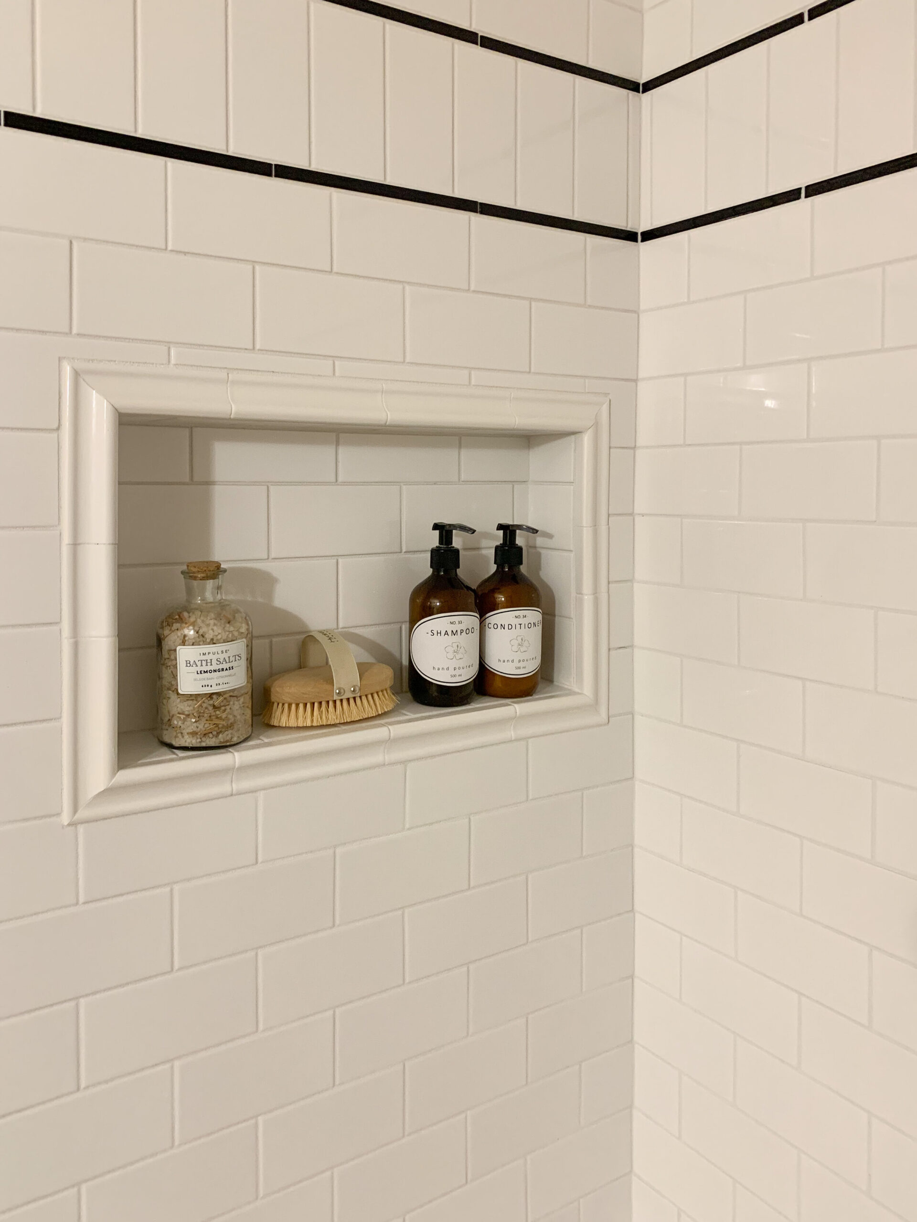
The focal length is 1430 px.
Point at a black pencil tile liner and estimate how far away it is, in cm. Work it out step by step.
Location: (723, 214)
Endpoints: (640, 237), (801, 192)
Size in the image = √((801 − 640)² + (237 − 192)²) = 167 px
True size ≈ 16.9 cm
Distance = focal length × true size / size in the image = 1430 × 16.9 / 167 = 144.7 cm
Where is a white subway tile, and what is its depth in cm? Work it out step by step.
Location: (166, 846)
Endpoints: (81, 867), (254, 825)
Size in the image = √((254 − 81)² + (867 − 825)²) = 178 px
True size ≈ 16.0 cm
Distance = focal length × true size / size in the image = 1430 × 16.0 / 178 = 128.5 cm
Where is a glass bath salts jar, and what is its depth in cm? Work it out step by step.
Location: (203, 665)
Endpoints: (203, 745), (206, 560)
Size in the image = √((206 − 203)² + (745 − 560)²) = 185 px
True size ≈ 16.7 cm
Distance = focal length × true size / size in the image = 1430 × 16.7 / 185 = 129.1 cm
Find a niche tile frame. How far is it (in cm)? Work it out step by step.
Location: (322, 409)
Endpoints: (65, 622), (604, 516)
Size in the image = √((604 − 65)² + (622 − 516)²) = 549 px
True size ≈ 50.0 cm
Distance = focal length × true size / size in the image = 1430 × 50.0 / 549 = 130.2 cm
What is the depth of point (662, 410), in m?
1.531
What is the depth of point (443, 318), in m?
1.404
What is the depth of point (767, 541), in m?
1.424
